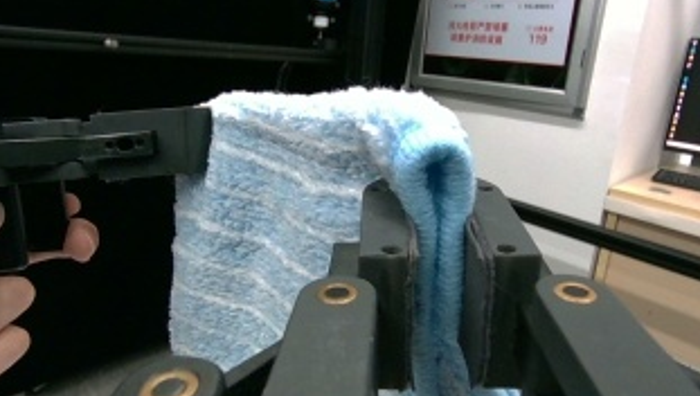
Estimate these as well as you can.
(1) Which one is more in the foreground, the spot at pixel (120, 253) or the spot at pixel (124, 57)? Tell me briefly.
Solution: The spot at pixel (124, 57) is the nearer one.
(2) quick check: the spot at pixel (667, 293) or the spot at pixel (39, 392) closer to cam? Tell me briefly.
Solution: The spot at pixel (667, 293) is the nearer one.
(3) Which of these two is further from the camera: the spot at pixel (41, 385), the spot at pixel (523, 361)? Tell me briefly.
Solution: The spot at pixel (41, 385) is further.
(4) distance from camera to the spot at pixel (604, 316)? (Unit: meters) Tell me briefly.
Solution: It's 0.06 m away.
